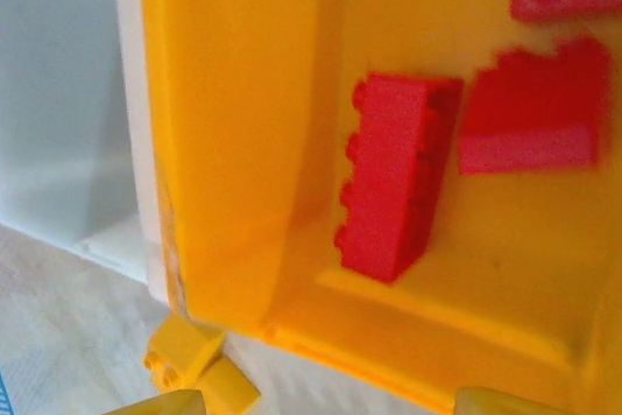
1. Relative to where the hand is now, is the yellow-orange container seen at [246, 133] left or right?
left
2. Estimate the distance from the camera to the yellow-orange container seen at [246, 133]. Give it in millimetres. Roughly is fine. Number only.
128
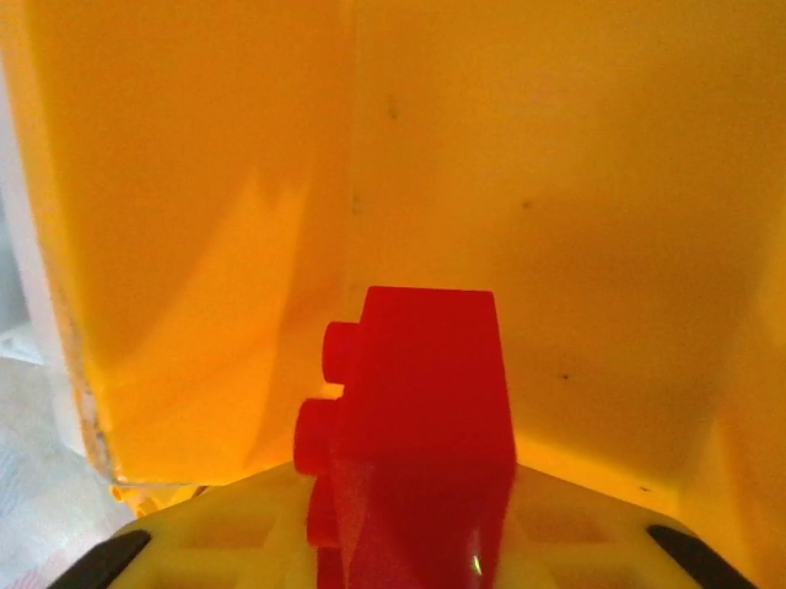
3. Relative to where the hand is now, is the yellow-orange bin seen at [552, 184] left or right?
right
4. Estimate the distance from the camera to the yellow-orange bin seen at [552, 184]. Give it in millimetres. Roughly is fine. Number only.
106
